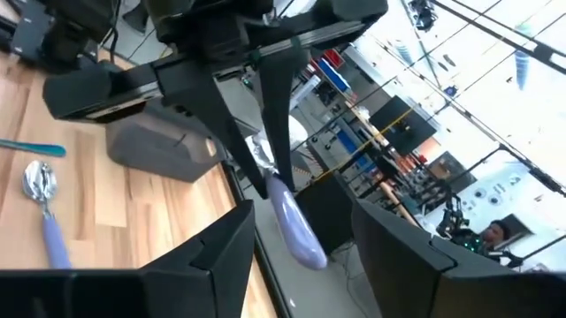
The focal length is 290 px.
[request] If the screen darkens row by row starting at the top, which of the silver spoon at <40, 182> or the dull lavender handle at <59, 261> goes dark first?
[reply] the silver spoon
[request] To open up the sideways distance to the silver spoon at <40, 182>, should the arm shift right or left as seen by the wrist camera?
[reply] right
